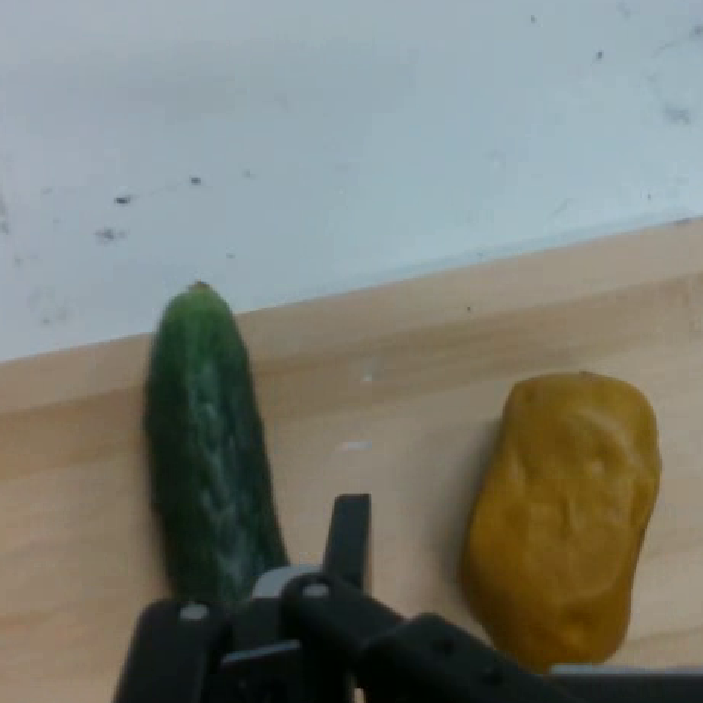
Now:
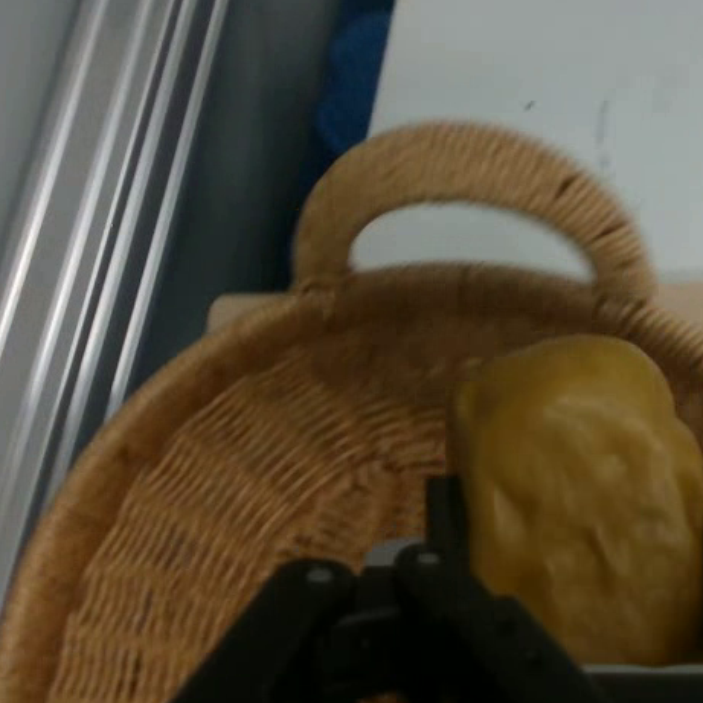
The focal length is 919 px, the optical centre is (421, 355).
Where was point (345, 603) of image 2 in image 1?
on the gripper
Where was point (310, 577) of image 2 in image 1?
on the gripper
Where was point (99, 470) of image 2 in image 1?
out of view
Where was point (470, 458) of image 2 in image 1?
moved
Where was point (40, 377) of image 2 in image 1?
out of view
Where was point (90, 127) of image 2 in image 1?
out of view
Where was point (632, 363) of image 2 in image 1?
moved
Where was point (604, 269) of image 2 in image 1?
out of view
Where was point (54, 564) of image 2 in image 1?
out of view
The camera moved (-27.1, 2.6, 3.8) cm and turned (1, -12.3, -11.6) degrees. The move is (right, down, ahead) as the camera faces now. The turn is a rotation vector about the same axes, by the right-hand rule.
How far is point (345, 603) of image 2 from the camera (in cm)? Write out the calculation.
In image 1: it moves with the camera, so can't triangulate
Depth by eye: about 12.9 cm
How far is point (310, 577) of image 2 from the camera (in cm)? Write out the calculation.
In image 1: it moves with the camera, so can't triangulate
Depth by eye: about 12.9 cm
